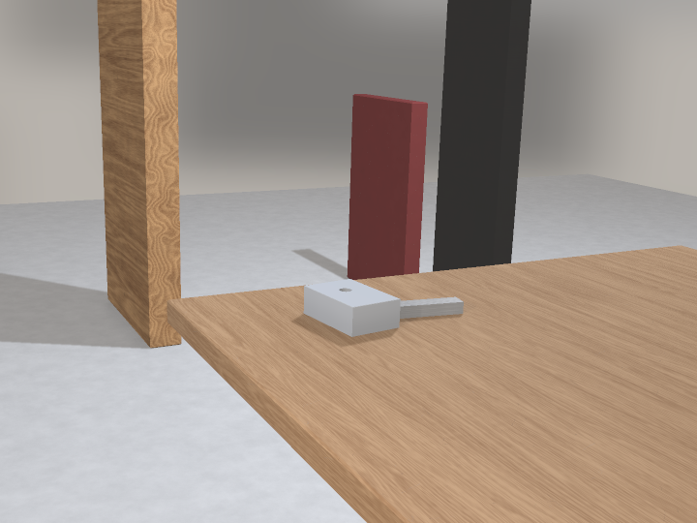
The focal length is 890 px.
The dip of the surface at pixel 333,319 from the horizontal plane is 90 deg.
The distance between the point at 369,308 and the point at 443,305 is 4.5 in.
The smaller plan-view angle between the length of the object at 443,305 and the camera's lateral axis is 19 deg.
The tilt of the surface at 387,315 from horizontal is 90 deg.
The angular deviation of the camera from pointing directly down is 76 deg.
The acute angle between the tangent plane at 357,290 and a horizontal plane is 0 deg.
